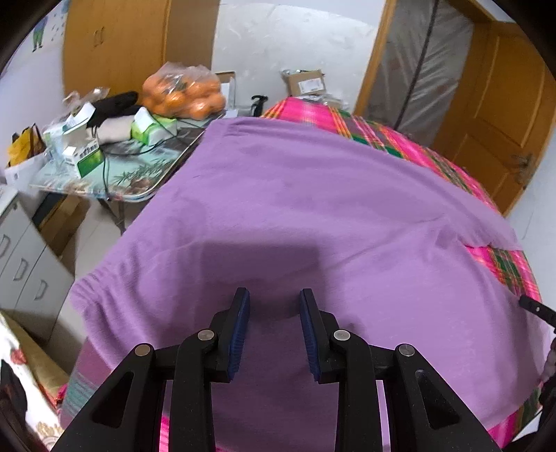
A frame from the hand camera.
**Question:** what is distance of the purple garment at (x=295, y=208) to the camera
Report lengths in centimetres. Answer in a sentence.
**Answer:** The distance between the lens and the purple garment at (x=295, y=208) is 17.9 cm.

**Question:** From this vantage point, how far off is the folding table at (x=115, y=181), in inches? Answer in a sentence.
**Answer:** From the viewpoint of this photo, the folding table at (x=115, y=181) is 14.2 in away.

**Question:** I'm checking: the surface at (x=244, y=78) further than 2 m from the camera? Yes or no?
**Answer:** No

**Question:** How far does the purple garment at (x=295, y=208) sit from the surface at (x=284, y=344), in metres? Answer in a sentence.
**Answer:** A string stretched from the surface at (x=284, y=344) to the purple garment at (x=295, y=208) would measure 0.110 m.

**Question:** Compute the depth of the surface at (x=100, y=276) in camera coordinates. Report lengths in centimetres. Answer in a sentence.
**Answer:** The estimated depth of the surface at (x=100, y=276) from the camera is 10.7 cm.

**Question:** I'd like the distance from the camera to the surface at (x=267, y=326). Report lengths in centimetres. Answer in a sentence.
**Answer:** The distance from the camera to the surface at (x=267, y=326) is 11.4 cm.

